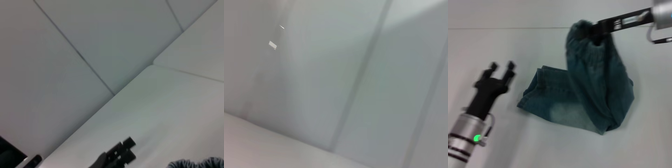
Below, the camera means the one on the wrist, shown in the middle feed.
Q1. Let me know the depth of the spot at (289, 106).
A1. around 91.3 cm

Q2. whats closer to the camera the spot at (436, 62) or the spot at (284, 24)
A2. the spot at (284, 24)

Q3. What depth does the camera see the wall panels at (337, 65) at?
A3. around 95.8 cm

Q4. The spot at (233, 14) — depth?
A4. around 84.8 cm

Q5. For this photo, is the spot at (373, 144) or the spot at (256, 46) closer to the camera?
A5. the spot at (256, 46)

